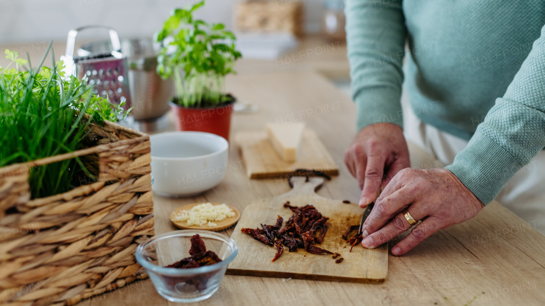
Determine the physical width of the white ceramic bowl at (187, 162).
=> roughly 12.8 centimeters
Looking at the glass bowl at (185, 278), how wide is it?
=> roughly 11.3 centimeters
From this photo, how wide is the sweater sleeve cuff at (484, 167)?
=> roughly 8.5 centimeters
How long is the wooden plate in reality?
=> roughly 10.1 centimeters
